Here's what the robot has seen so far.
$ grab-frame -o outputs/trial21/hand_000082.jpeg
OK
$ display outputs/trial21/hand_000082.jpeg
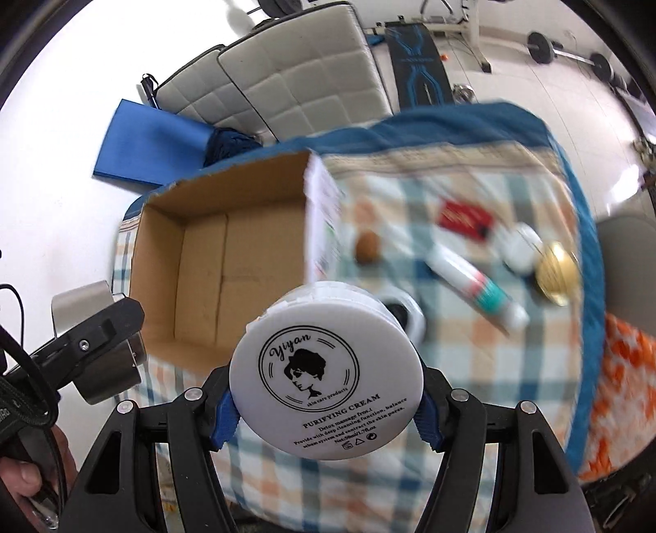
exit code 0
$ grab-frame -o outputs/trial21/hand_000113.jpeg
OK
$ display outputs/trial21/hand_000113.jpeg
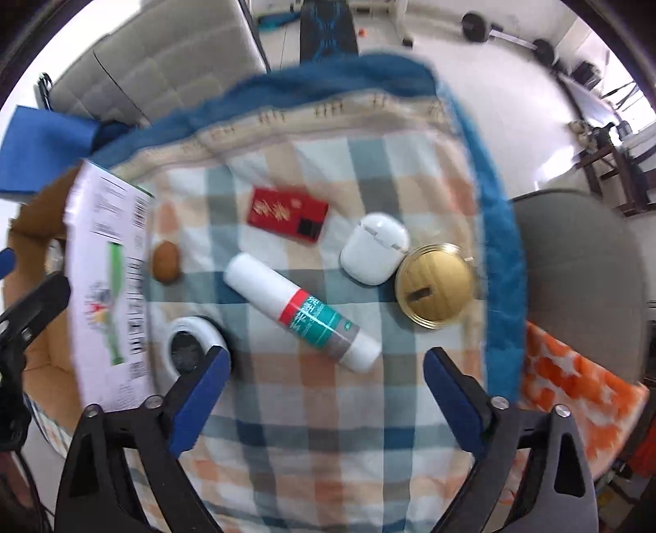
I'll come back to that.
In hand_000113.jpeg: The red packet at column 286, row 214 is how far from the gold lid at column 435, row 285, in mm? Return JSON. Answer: {"result_mm": 127}
